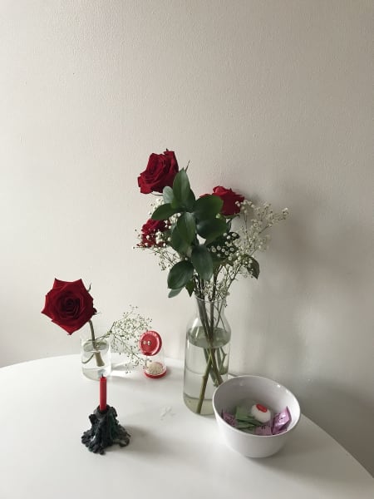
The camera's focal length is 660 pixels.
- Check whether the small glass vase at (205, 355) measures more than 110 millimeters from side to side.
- no
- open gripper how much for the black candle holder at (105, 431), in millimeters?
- I'd estimate 69 millimeters.
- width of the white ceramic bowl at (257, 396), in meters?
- roughly 0.131 meters
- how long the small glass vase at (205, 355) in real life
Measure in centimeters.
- Roughly 17.7 centimeters at its longest.
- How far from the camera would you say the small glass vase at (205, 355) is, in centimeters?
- Maybe 101.7 centimeters.
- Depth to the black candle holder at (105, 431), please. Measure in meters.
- That's 0.968 meters.
